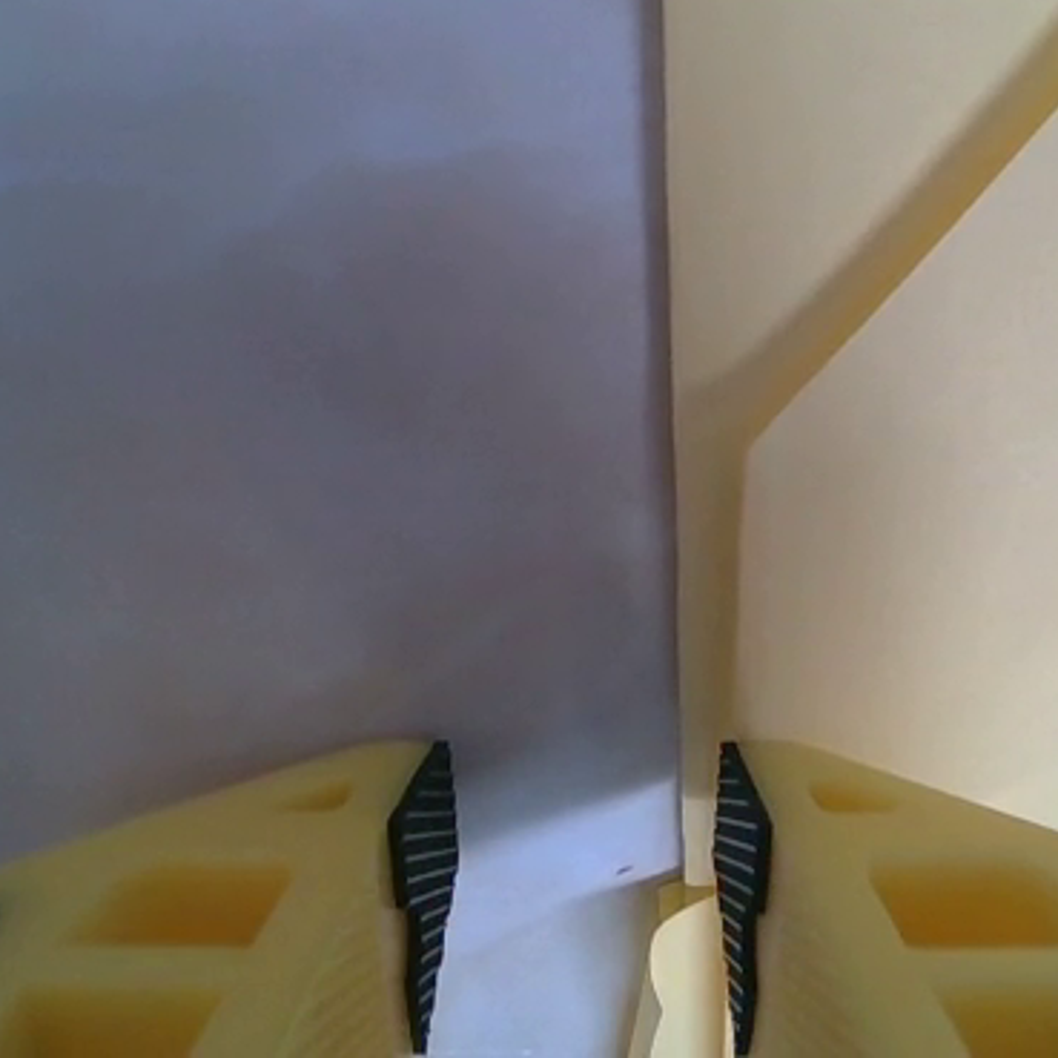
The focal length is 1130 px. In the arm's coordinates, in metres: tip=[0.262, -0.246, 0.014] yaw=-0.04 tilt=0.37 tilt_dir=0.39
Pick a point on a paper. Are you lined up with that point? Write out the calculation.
Paper: at (1056, 397)
Spot straight below the gripper: (573, 771)
Error right in the image ≈ 0.043 m
Error up in the image ≈ 0.031 m
Image right, in the arm's axes = (cos(yaw), sin(yaw)) = (cos(-0.04), sin(-0.04)) = (0.999, -0.040)
Image up, in the arm's axes = (-sin(yaw), cos(yaw)) = (0.040, 0.999)
Move = error right · image right + error up · image up = 0.043 · (0.999, -0.040) + 0.031 · (0.040, 0.999) = (0.044, 0.029) m
Target = tip + move = (0.262, -0.246) + (0.044, 0.029) = (0.306, -0.217) m
Distance to move = √(0.044² + 0.029²) = 0.053 m
Lined up (within 0.02 m)? 0.053 ≥ 0.02, so no
